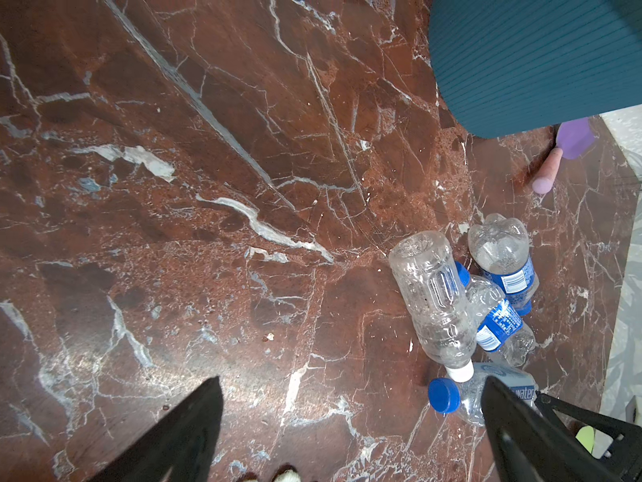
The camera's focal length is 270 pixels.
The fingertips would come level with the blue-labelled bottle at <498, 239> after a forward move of 20.8cm.
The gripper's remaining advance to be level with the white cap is 14.2cm.
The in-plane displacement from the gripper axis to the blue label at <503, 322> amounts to 18.8cm right and 14.2cm down.
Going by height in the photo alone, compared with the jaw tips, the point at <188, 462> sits lower.
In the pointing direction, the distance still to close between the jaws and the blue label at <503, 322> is 18.7cm.
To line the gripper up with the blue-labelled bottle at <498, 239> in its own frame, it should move 16.9cm right and 4.8cm down.
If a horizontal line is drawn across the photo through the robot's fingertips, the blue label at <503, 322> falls above it.
